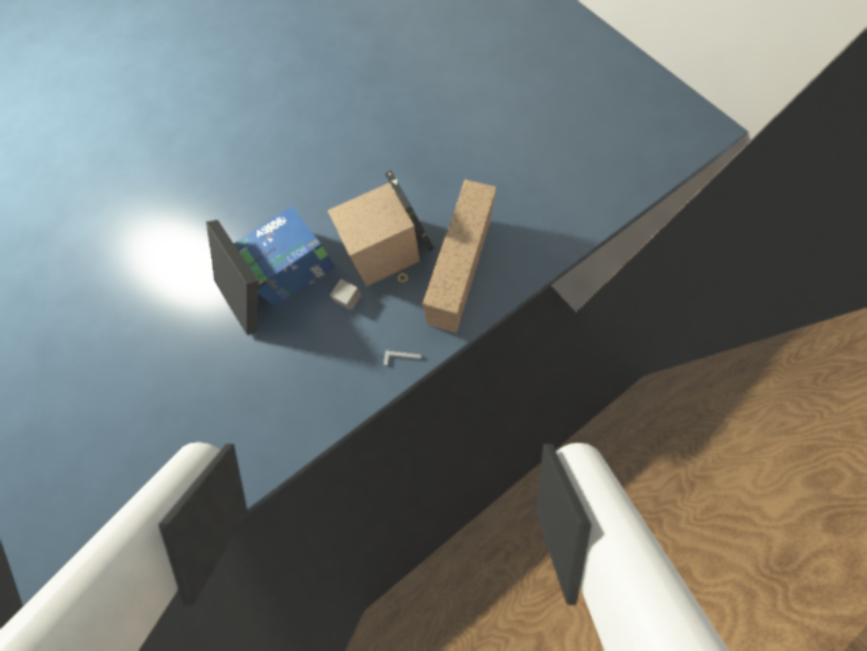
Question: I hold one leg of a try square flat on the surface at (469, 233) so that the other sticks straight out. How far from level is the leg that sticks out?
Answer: approx. 90°

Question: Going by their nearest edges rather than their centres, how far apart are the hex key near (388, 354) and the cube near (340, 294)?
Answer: approx. 3 in

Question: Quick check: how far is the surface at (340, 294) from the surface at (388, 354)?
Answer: approx. 4 in

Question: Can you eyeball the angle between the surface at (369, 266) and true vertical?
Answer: approx. 0°

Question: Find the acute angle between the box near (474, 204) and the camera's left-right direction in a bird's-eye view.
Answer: approx. 73°

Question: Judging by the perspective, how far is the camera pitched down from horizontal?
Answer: approx. 73°

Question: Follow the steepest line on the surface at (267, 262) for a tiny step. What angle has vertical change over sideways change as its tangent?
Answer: approx. 0°

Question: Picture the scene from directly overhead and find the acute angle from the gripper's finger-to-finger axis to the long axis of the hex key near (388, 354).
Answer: approx. 7°

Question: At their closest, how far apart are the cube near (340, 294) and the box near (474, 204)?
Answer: approx. 4 in

